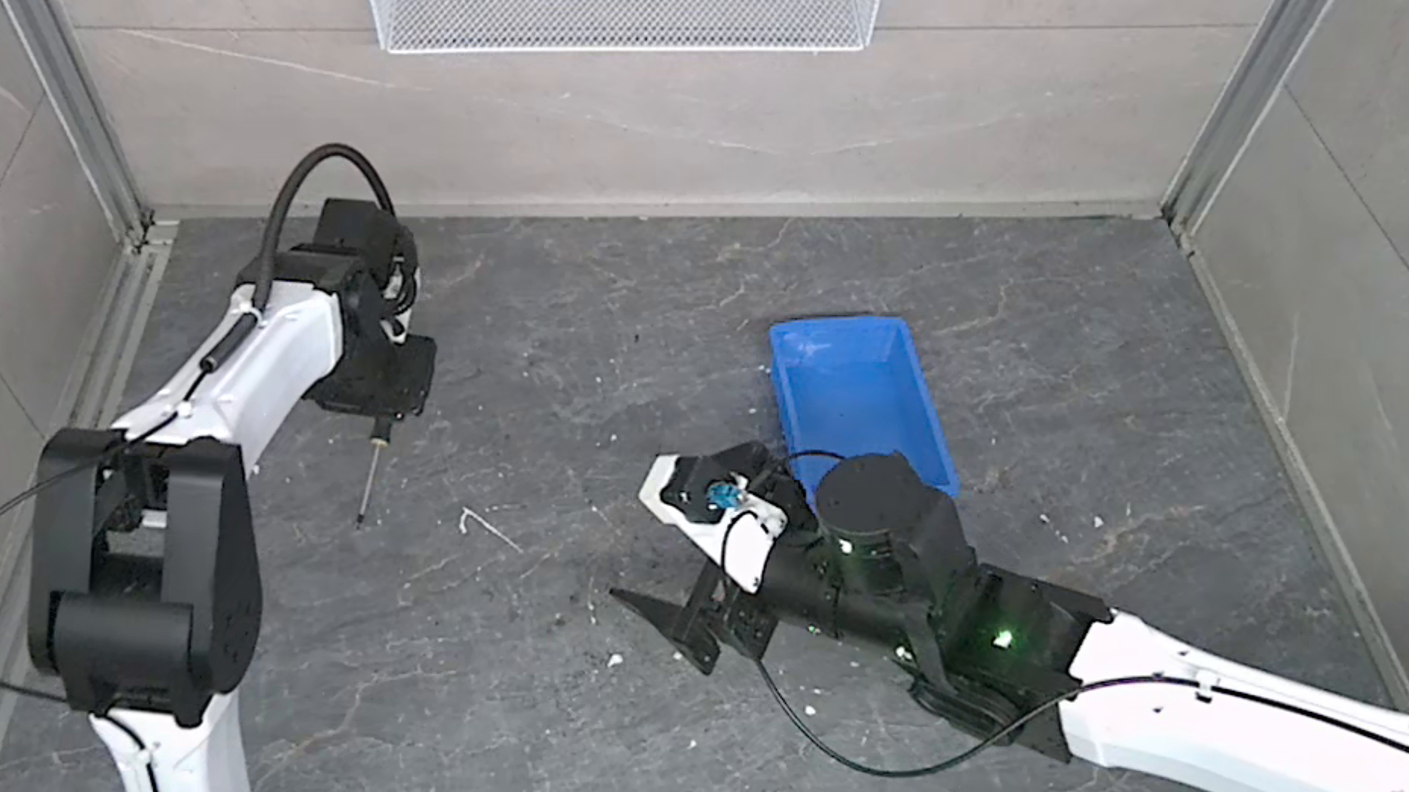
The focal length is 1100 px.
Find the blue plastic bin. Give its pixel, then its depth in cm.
(858, 388), 107.6 cm
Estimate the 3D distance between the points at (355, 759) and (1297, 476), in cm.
92.1
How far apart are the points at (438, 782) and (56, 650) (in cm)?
40.1
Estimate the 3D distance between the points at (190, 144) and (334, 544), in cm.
48.9
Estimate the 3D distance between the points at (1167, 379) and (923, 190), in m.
0.329
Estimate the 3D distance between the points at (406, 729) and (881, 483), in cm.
48.3
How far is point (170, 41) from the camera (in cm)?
109.7
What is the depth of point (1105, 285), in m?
1.179
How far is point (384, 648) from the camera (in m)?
0.917
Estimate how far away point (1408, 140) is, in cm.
95.0
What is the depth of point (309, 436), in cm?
104.9
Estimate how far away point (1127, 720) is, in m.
0.525
